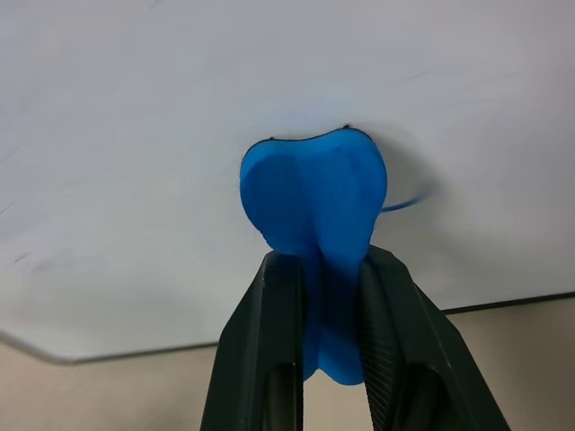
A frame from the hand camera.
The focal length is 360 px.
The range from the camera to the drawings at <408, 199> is 10.1 centimeters.
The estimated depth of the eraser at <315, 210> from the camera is 8.2 centimeters.
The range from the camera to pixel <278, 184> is 8.2 centimeters.
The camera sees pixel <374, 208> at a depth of 8.1 centimeters.
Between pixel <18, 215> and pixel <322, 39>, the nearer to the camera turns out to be pixel <322, 39>.
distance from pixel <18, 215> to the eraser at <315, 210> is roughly 9.6 centimeters
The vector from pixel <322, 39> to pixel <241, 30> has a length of 1.7 centimeters.
